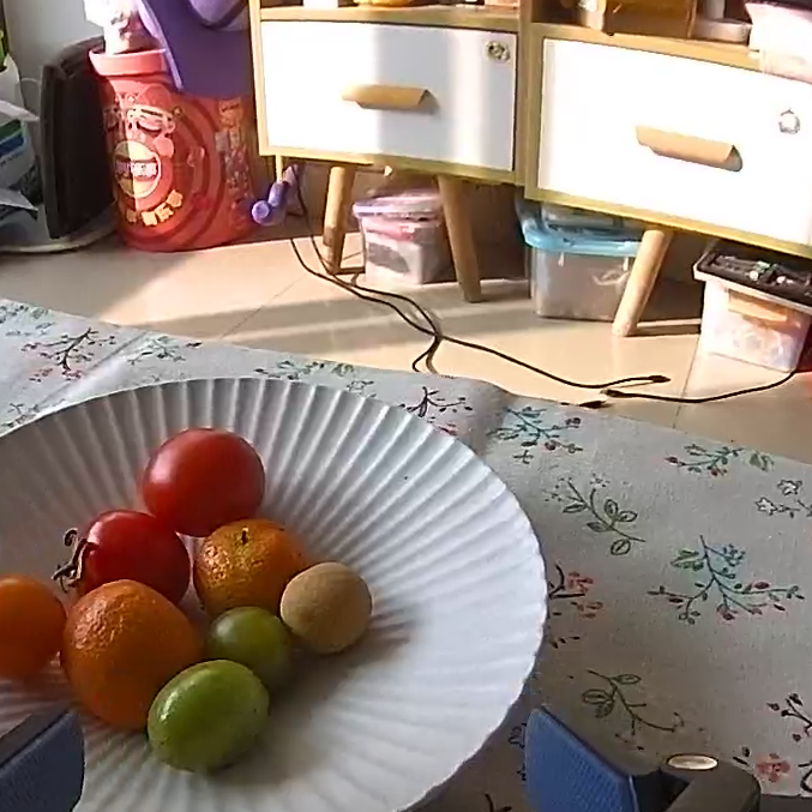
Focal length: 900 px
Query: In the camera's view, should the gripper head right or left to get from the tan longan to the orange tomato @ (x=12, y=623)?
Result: left
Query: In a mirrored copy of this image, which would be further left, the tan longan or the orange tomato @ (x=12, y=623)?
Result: the tan longan
